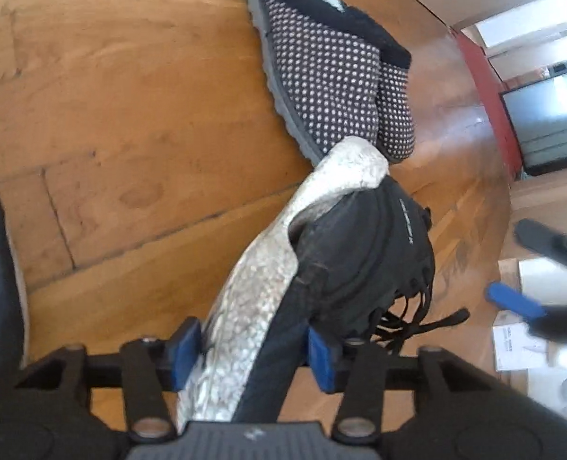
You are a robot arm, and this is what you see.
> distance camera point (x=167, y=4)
Around 22.9 cm
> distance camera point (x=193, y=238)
Around 22.3 cm
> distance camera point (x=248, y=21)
Around 28.9 cm
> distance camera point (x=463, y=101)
Around 78.3 cm
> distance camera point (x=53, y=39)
Around 16.6 cm
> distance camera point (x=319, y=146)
Around 29.3 cm
